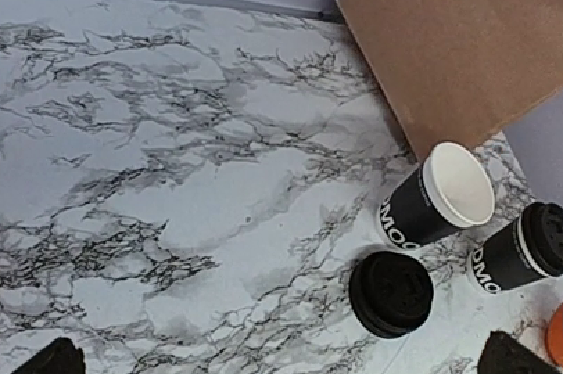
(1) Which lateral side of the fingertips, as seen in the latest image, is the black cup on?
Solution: Right.
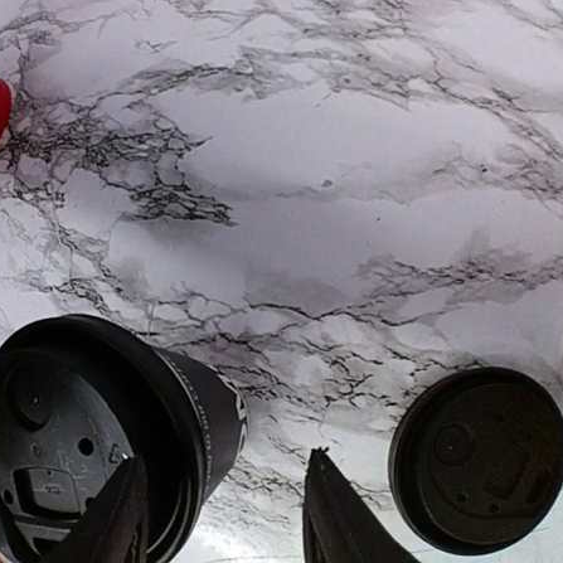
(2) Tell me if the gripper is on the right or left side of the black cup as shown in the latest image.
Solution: Right.
